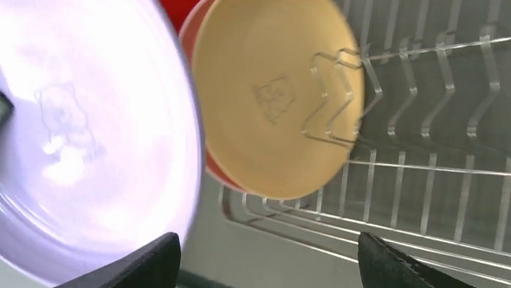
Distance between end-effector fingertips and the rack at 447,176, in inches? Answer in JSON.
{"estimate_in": 9.5}
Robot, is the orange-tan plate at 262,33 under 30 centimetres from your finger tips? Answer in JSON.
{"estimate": true}
